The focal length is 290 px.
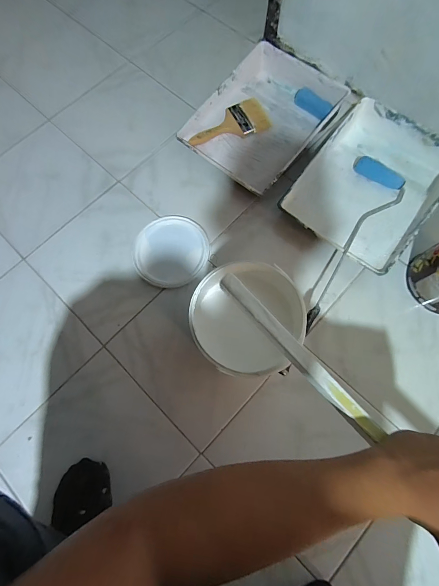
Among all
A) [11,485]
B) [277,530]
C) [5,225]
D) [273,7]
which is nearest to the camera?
[277,530]

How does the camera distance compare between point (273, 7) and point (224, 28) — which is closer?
point (273, 7)

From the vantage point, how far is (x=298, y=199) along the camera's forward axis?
0.682 metres

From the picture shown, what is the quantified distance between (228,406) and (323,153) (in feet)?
2.069

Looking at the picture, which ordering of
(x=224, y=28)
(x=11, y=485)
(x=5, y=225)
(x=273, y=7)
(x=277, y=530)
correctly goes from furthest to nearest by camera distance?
(x=224, y=28)
(x=273, y=7)
(x=5, y=225)
(x=11, y=485)
(x=277, y=530)

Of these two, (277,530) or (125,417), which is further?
(125,417)

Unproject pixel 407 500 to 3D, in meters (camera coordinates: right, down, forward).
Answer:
(0.181, 0.199, 0.279)

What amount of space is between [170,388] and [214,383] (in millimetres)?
94

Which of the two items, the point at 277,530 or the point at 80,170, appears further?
the point at 80,170

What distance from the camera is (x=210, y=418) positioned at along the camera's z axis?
0.591 meters

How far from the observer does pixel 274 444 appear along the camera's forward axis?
573 millimetres

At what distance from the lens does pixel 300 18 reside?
80.2 cm

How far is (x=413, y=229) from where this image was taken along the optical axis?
2.113 feet

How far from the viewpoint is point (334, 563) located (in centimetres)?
52.6

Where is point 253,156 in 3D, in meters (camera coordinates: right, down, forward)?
(0.086, -0.349, 0.740)

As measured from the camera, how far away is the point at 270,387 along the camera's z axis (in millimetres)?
598

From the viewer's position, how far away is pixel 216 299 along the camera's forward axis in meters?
0.524

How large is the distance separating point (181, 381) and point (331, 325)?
344 millimetres

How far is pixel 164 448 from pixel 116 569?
15.84 inches

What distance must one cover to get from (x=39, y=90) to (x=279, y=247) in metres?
0.877

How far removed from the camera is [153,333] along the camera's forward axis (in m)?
0.644

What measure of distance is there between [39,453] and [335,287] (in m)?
0.715

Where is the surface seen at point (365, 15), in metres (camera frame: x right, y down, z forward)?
(0.358, -0.680, 0.706)
